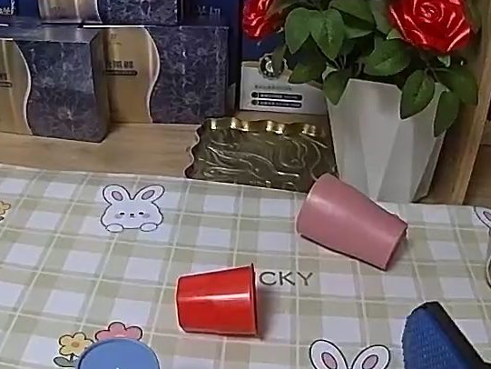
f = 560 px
Should the camera pan left to bring the pink cup at 342,219 to the centre of the shot? no
Mirror the photo across its vertical centre line. From the red cup at 216,301, which way is the pink cup at 342,219 now, right or left? left
